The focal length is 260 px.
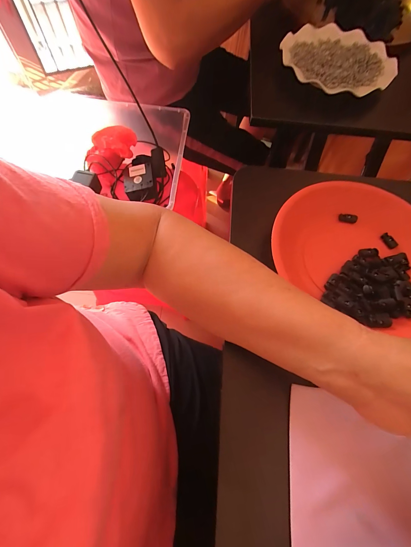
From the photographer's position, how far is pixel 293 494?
20.8 centimetres

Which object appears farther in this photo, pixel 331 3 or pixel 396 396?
pixel 331 3

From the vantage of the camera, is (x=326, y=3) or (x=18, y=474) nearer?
(x=18, y=474)

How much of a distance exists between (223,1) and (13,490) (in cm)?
64.1

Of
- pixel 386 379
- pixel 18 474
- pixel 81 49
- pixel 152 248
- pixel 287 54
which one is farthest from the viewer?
pixel 81 49

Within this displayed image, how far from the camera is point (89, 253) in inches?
7.79

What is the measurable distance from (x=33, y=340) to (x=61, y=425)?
56mm

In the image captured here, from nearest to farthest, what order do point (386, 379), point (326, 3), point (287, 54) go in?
point (386, 379), point (287, 54), point (326, 3)

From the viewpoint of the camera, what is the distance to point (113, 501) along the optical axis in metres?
0.18

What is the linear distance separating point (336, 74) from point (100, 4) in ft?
1.47

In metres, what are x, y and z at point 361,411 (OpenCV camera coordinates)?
(0.109, 0.097, 0.178)

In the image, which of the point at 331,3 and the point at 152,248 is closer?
the point at 152,248

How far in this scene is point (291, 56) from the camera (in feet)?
1.36

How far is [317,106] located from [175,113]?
1.152 ft

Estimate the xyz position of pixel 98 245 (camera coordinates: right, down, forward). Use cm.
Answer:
(-8.5, -2.2, 20.3)

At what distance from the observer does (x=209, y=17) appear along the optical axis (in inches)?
17.67

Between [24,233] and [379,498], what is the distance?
0.34 m

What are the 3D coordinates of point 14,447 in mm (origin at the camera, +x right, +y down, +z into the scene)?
(-104, 95, 138)

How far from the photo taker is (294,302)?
0.20m

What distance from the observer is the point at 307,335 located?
184 millimetres

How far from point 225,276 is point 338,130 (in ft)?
1.19

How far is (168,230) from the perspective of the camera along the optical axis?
250 mm

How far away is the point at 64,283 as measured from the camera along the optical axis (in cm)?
18.9
